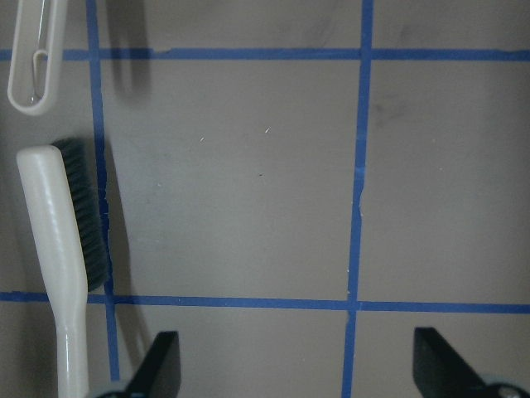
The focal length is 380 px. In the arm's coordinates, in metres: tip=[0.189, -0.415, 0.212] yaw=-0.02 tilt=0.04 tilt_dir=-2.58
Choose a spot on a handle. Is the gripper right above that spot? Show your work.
Handle: at (41, 18)
Going straight down, the gripper lands at: (287, 232)
Error right in the picture ≈ -0.173 m
Error up in the picture ≈ 0.177 m
Picture right, in the arm's axes = (cos(yaw), sin(yaw)) = (cos(-0.02), sin(-0.02)) = (1.000, -0.020)
Picture up, in the arm's axes = (-sin(yaw), cos(yaw)) = (0.020, 1.000)
Move = error right × picture right + error up × picture up = -0.173 × (1.000, -0.020) + 0.177 × (0.020, 1.000) = (-0.169, 0.180) m
Goal = tip + move = (0.189, -0.415) + (-0.169, 0.180) = (0.020, -0.235) m
Distance to move = √((-0.169)² + 0.180²) = 0.247 m
Lined up (within 0.02 m)? 0.247 ≥ 0.02, so no
